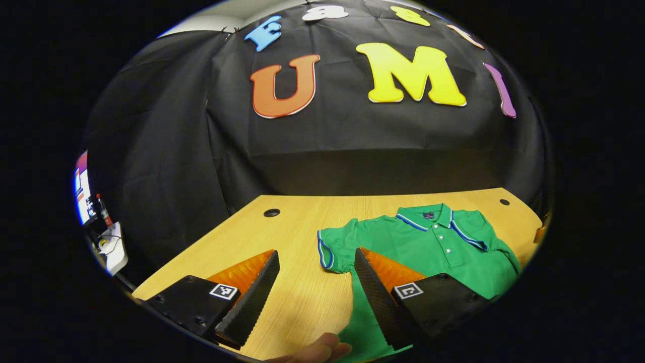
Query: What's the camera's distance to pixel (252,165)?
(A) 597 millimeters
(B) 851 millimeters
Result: (A)
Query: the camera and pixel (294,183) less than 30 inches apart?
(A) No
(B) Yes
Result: (B)
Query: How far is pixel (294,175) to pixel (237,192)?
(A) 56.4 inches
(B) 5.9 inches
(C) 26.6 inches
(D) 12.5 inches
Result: (D)
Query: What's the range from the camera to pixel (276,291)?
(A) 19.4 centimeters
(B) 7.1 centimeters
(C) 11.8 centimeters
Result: (A)
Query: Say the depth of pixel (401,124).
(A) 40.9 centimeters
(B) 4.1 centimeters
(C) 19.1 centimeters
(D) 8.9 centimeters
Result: (A)
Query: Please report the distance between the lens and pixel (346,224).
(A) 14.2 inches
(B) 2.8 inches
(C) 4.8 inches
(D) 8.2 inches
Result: (A)
